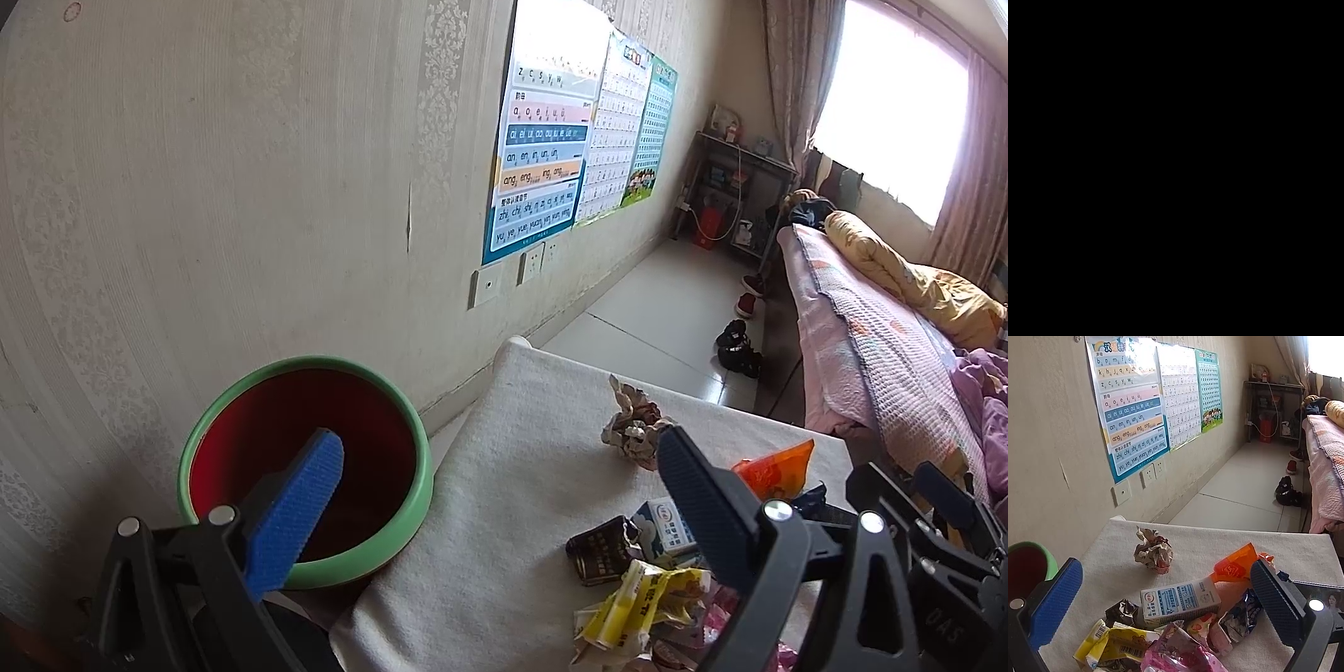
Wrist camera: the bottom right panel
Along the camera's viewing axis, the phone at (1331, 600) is 23.7 cm out.
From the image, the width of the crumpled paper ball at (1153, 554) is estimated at 6.9 cm.
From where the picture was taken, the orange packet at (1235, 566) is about 29.0 cm away.
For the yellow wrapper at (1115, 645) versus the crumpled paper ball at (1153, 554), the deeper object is the crumpled paper ball.
